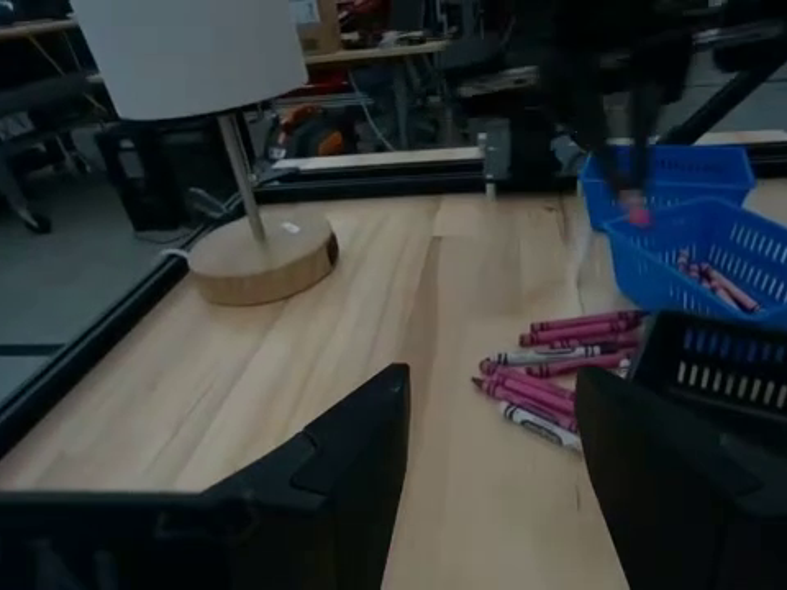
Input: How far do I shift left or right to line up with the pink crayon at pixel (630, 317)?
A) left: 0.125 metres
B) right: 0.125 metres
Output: B) right: 0.125 metres
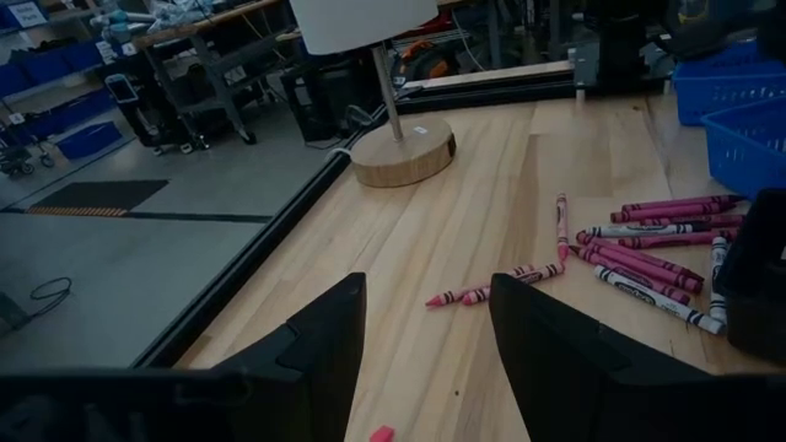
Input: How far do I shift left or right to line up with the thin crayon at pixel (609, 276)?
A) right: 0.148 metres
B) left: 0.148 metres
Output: A) right: 0.148 metres
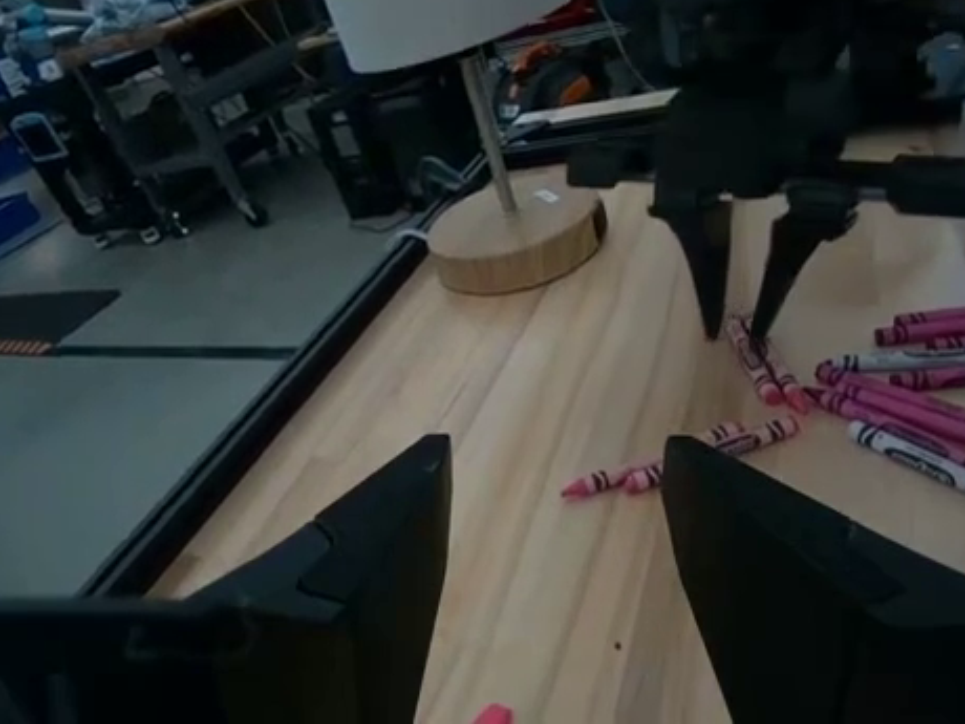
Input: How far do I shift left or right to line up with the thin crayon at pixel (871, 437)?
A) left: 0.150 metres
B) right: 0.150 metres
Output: B) right: 0.150 metres
